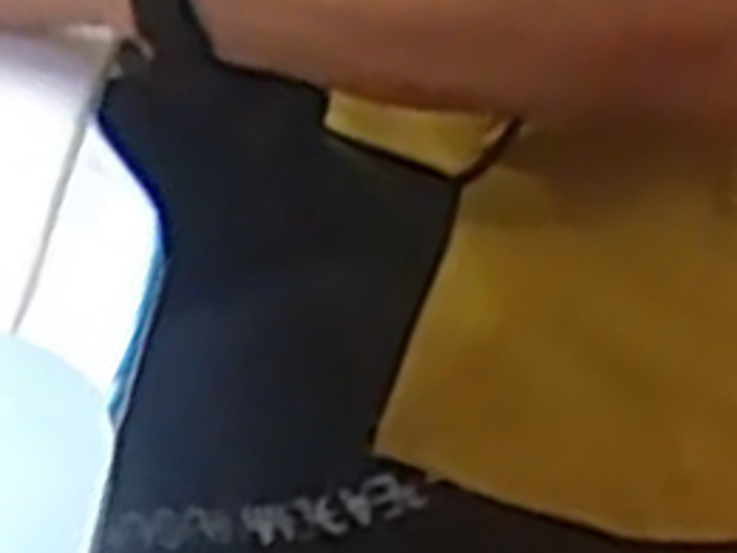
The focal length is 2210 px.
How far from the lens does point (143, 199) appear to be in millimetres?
799

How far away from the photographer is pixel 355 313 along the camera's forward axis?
0.836 m

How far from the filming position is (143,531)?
0.875 meters

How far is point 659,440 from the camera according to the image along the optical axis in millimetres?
795

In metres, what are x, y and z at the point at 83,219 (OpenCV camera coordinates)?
(-0.104, -0.021, 0.803)

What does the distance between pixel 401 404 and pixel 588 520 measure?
82 mm

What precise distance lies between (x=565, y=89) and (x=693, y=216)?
0.304 feet

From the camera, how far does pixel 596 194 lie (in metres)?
0.789

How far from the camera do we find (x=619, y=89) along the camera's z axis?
0.706m

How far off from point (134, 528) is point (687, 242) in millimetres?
251

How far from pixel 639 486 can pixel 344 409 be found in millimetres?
113

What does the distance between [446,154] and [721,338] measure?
0.128 metres

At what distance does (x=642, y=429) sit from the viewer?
0.793 metres

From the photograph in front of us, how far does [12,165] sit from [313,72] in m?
0.121

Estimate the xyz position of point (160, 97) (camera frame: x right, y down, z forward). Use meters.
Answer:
(-0.079, -0.067, 0.835)

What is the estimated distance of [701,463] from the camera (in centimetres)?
80.5

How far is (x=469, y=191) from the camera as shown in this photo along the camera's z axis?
0.822 metres

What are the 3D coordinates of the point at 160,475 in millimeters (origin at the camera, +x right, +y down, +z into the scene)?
(-82, 78, 863)
